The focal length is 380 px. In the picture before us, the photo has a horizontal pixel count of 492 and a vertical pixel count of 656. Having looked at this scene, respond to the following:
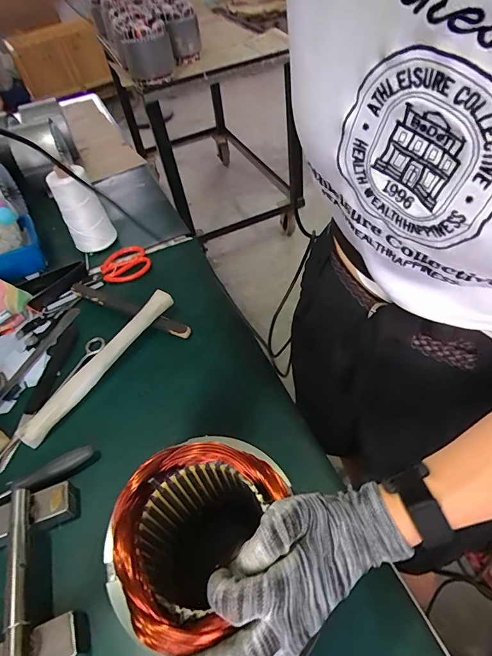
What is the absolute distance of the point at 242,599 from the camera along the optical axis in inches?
8.97

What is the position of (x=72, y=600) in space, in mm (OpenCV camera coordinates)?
(-183, 288, 404)

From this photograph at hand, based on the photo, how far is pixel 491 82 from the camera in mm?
151

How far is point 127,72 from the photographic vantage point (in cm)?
144.6

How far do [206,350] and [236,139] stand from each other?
201.2cm

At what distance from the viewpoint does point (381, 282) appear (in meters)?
0.29

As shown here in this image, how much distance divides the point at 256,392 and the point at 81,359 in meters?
0.29

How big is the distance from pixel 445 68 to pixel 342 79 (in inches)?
2.15

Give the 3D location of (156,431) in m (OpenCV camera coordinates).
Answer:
(-0.125, 0.144, 0.533)

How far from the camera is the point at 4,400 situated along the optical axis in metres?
0.57

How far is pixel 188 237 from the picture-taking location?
0.80 meters

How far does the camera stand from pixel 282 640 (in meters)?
0.24

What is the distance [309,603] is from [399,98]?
289 mm

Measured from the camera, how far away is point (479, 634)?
85.1cm

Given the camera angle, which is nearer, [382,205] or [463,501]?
[382,205]

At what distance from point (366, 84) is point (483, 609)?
3.722 ft

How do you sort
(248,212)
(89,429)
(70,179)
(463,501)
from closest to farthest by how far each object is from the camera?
1. (463,501)
2. (89,429)
3. (70,179)
4. (248,212)

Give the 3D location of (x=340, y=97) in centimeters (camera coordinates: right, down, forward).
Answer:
(5.0, -12.3, 20.4)

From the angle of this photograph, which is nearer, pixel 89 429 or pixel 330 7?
pixel 330 7

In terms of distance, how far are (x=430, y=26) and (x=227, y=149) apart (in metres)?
2.42

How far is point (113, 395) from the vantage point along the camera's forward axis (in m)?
0.57

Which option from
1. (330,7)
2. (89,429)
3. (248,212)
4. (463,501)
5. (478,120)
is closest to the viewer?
(478,120)

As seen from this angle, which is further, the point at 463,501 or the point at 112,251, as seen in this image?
the point at 112,251
